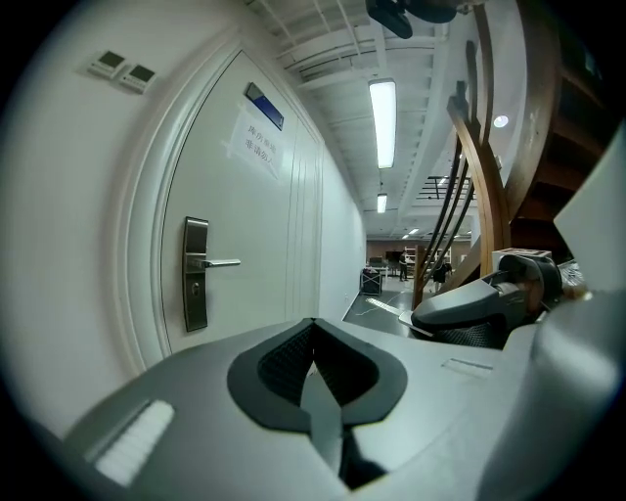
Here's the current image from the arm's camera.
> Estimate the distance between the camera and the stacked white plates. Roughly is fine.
The camera can't see the stacked white plates from here.
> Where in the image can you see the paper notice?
<257, 143>
